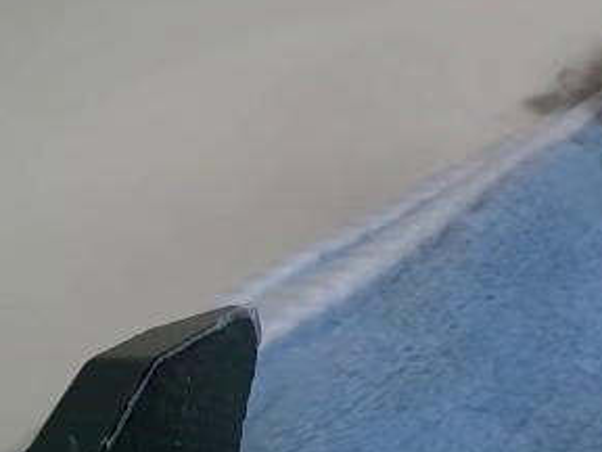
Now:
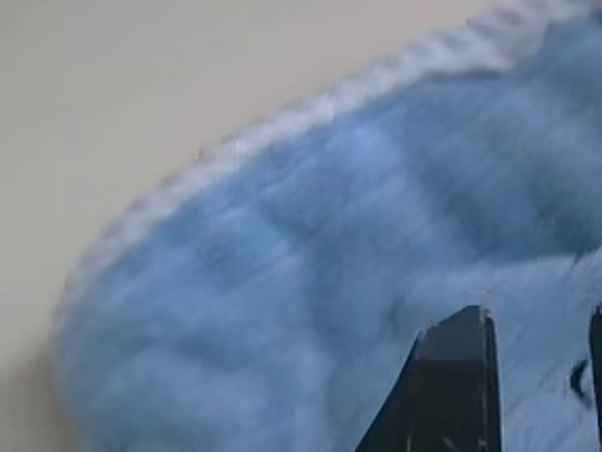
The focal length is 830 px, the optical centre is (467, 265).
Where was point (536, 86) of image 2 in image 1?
moved
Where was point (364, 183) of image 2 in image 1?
moved
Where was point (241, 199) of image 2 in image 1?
moved
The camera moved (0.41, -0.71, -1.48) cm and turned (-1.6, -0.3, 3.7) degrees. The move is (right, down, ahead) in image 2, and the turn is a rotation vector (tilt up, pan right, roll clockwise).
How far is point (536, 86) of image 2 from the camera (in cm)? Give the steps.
Match in image 1: it moved, so can't triangulate
Estimated depth ≈ 19.1 cm
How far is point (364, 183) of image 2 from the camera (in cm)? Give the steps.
Match in image 1: it moved, so can't triangulate
Estimated depth ≈ 18.0 cm
